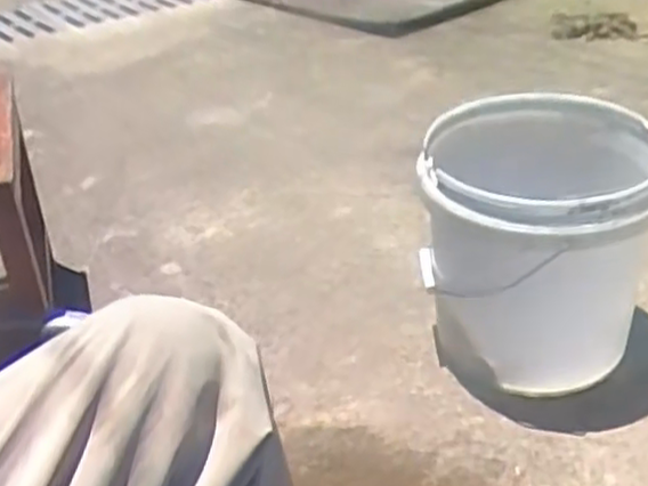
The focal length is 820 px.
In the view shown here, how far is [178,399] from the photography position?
0.439m

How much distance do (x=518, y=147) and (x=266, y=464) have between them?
0.619 metres

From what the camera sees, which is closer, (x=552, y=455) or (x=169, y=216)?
(x=552, y=455)

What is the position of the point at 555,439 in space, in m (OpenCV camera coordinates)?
(0.254, 0.217, 0.901)

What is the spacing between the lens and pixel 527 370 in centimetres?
94.0

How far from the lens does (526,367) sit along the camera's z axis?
0.936m

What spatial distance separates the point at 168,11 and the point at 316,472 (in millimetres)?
1585

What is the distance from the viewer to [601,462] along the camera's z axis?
0.868 metres

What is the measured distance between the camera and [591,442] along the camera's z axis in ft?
2.920

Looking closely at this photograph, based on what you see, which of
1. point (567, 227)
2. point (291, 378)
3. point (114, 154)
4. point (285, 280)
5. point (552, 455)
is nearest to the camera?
point (567, 227)

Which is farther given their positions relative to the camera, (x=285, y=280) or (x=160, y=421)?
(x=285, y=280)

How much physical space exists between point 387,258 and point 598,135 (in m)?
0.423

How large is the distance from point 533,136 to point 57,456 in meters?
0.683

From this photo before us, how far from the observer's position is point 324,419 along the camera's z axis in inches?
37.88

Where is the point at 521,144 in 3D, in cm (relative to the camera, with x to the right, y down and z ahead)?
(23.5, -11.7, 97.2)

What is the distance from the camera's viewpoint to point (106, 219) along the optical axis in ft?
4.173

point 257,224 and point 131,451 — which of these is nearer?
point 131,451

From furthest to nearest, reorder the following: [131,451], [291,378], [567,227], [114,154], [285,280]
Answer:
[114,154] > [285,280] > [291,378] > [567,227] > [131,451]

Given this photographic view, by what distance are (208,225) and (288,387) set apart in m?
0.343

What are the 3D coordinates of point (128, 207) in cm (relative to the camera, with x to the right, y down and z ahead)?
(-30.7, -5.6, 130.1)

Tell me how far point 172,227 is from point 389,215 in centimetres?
34.7

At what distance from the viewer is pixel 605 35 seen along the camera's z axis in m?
1.935

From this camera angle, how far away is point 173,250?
1.230 metres
